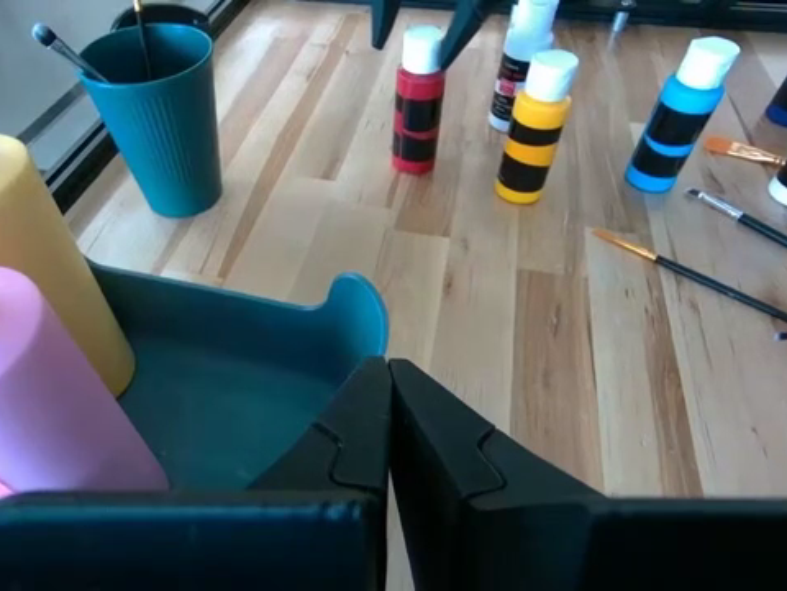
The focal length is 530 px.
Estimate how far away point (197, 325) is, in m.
0.282
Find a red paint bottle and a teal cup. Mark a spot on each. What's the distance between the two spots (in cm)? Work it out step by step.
Red paint bottle: pixel (422, 76), depth ≈ 34.9 cm
Teal cup: pixel (159, 112), depth ≈ 30.7 cm
Gap in the image plane ≈ 16.3 cm
Depth gap = 34.9 - 30.7 = 4.2 cm
Distance = sqrt(gap in the image plane^2 + depth gap^2) = sqrt(16.3^2 + 4.2^2) = 16.8 cm
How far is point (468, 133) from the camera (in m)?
0.438
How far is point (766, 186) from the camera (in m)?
0.384
